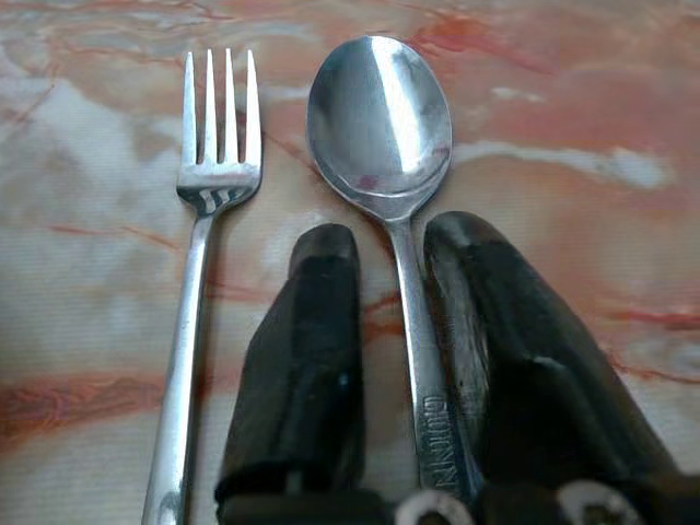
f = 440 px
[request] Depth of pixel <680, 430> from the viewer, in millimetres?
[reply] ~87 mm
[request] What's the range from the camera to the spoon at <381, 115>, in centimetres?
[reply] ~12.1 cm
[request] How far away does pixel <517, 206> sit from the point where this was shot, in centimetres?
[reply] ~12.0 cm
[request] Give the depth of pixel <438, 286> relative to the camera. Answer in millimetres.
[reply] ~95 mm
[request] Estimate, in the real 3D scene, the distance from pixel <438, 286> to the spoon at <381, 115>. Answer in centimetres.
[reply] ~5.3 cm
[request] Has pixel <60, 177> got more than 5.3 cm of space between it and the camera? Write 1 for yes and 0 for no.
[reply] 1
